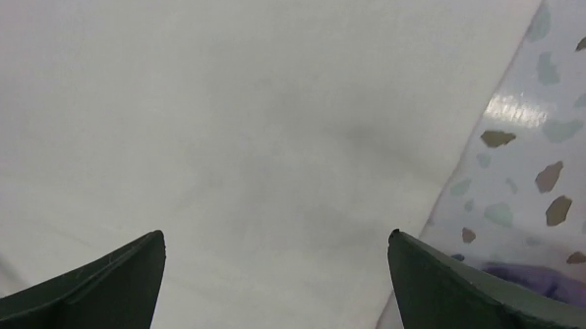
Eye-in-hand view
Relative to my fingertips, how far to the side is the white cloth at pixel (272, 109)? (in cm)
Left by 0.3 cm.
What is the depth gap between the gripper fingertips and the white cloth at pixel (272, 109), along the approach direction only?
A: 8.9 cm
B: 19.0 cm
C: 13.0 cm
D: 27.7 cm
C
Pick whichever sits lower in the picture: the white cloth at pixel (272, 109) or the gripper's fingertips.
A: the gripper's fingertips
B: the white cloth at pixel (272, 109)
A
